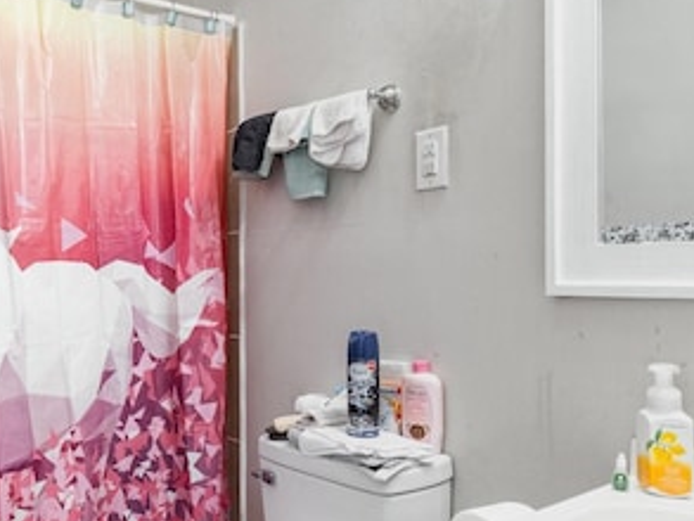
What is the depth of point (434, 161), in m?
1.34
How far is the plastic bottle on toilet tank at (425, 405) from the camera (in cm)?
133.7
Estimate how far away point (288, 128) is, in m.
1.60
